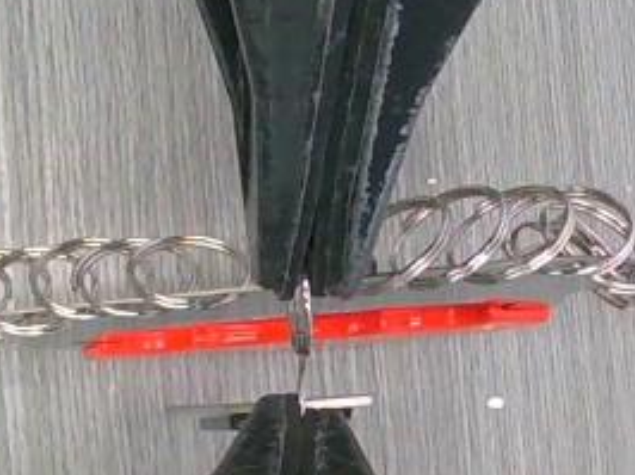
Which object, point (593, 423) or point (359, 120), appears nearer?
point (359, 120)

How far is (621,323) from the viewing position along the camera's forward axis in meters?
0.340

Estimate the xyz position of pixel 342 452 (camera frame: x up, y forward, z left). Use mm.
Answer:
(-27, 116, -3)

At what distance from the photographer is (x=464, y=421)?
319mm

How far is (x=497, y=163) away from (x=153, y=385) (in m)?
0.143

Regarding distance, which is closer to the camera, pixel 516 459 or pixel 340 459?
pixel 340 459

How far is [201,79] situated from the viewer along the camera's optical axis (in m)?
0.312

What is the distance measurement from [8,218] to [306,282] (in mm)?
176

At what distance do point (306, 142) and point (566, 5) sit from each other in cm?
26.2

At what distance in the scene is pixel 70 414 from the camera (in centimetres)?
28.6

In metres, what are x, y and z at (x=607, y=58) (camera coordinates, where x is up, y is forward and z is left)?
(0.066, 0.354, -0.108)

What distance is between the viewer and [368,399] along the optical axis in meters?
0.307

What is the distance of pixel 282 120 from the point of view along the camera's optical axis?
11.5cm

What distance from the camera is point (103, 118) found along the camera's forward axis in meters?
0.302

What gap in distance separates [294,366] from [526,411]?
0.086 meters

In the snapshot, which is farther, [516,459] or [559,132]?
[559,132]

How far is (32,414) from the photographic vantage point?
11.14 inches
